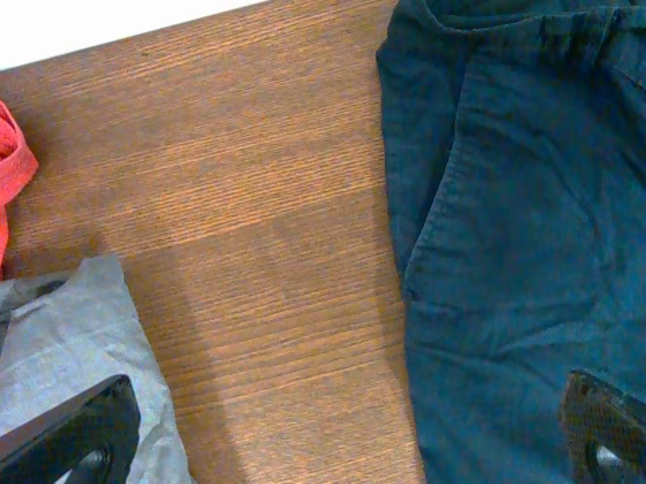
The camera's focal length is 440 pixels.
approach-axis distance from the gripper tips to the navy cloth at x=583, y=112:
8.7in.
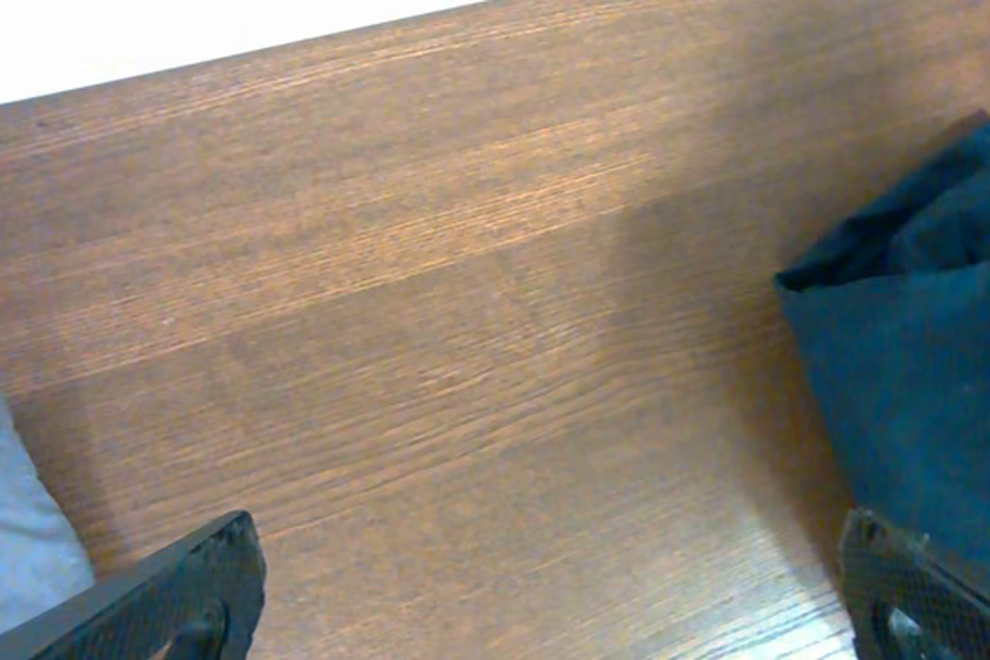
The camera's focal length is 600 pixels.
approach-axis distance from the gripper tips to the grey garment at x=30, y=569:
4.3in.
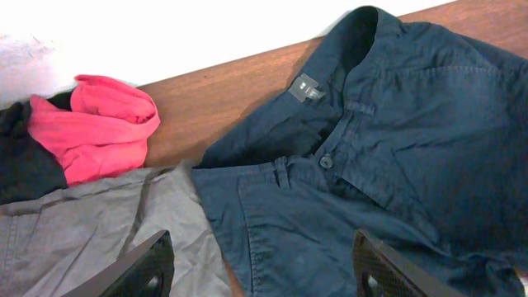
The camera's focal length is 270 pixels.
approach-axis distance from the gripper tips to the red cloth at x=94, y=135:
11.3in.
